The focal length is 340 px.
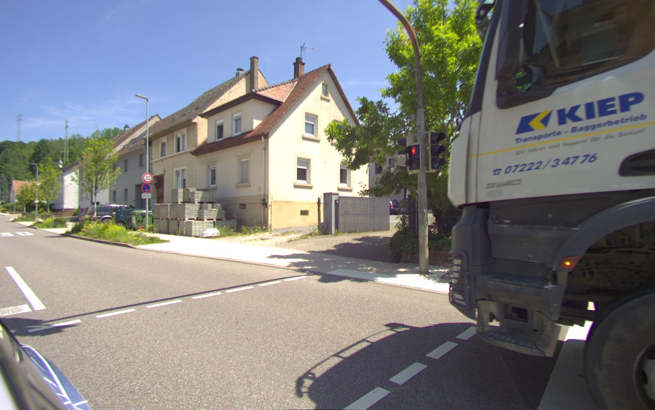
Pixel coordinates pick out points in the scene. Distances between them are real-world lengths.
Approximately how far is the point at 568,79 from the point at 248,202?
1794 cm

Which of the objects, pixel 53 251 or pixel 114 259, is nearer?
pixel 114 259

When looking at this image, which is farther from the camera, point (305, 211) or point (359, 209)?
point (305, 211)

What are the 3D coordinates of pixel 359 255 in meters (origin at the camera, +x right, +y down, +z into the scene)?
(1.13, 1.52, 10.45)

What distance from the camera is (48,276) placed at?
7.73 m

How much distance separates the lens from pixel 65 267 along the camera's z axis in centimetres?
896

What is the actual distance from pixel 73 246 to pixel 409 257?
1410 centimetres

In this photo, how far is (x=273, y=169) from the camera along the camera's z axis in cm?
1816

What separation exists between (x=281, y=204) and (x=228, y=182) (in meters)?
4.37

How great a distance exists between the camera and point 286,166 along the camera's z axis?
18.8m

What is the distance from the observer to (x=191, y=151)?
78.9ft

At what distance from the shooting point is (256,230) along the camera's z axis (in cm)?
1754

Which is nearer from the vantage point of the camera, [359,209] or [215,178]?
[359,209]

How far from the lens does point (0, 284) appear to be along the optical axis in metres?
6.95

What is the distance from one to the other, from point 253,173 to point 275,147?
1.90m

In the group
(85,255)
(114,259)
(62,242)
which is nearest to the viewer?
(114,259)

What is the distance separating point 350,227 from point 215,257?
6500 millimetres

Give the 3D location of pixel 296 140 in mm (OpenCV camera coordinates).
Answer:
(-1454, -3498, 19333)

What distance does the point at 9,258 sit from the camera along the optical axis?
35.5ft

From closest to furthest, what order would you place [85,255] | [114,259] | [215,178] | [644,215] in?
[644,215]
[114,259]
[85,255]
[215,178]

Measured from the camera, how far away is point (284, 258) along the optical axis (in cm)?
1043

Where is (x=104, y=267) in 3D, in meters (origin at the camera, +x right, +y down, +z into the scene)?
(-5.85, 1.65, 9.14)

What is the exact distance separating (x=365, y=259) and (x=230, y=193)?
12.8 meters
